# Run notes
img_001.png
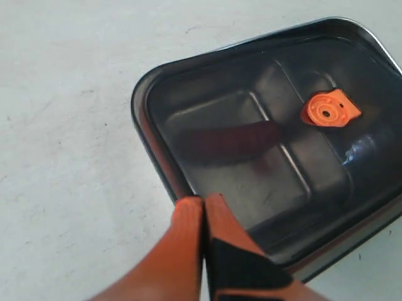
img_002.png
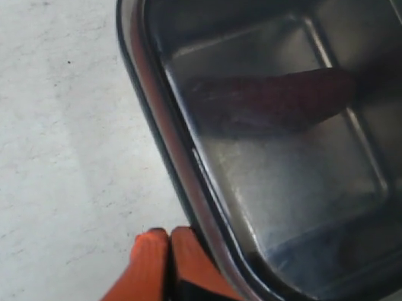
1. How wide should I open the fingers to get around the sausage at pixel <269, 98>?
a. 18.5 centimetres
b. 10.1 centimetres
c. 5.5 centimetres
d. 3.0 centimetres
d
